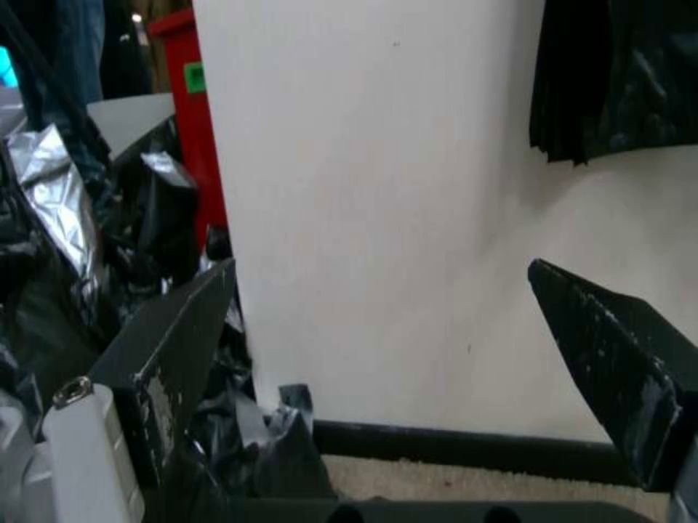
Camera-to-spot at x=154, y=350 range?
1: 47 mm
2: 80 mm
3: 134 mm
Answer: 2
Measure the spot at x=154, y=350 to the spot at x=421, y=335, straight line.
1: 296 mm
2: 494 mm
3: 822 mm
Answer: 2
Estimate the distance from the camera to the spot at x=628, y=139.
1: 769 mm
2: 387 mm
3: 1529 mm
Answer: 2
